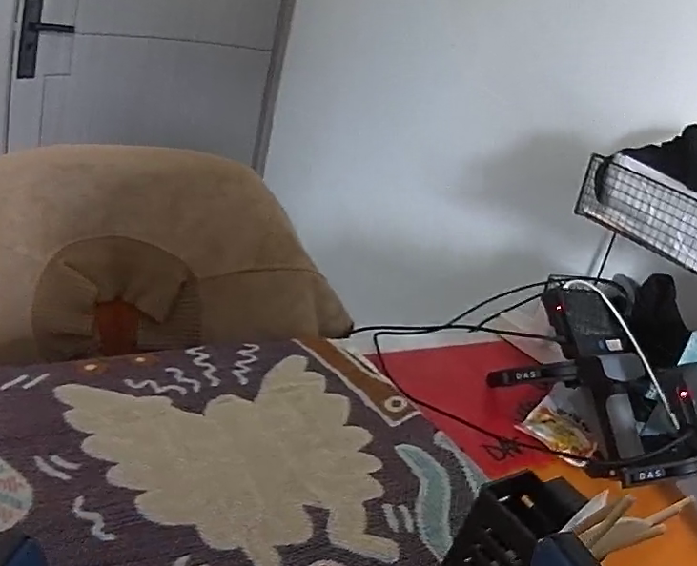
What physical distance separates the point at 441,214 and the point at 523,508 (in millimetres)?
966

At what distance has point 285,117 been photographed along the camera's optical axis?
1.762 m

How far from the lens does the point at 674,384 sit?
19.48 inches

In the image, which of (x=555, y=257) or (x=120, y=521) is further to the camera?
(x=555, y=257)

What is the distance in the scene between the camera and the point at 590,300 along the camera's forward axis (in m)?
0.636

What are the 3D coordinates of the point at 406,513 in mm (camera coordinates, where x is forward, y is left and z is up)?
(438, -49, -180)

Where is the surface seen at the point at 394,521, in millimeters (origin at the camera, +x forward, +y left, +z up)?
(428, -38, -183)

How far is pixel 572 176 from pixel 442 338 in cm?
43.0

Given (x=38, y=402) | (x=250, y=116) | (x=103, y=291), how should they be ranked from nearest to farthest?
1. (x=38, y=402)
2. (x=103, y=291)
3. (x=250, y=116)

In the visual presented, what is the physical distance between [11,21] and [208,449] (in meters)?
1.396

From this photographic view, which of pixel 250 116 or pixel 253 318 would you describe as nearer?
pixel 253 318

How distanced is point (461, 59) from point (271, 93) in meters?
0.805

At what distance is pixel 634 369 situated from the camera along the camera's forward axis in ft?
1.902

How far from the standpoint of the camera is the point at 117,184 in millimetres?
686

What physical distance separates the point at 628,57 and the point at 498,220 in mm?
412

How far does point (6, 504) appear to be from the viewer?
34.1 centimetres

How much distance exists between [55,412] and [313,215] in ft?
4.129

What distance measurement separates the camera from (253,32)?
5.508 feet

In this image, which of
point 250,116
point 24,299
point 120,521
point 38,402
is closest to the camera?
point 120,521

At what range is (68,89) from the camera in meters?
1.437

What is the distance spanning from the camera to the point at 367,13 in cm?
140.4

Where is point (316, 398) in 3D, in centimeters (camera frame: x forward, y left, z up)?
(55.8, 3.1, -11.1)
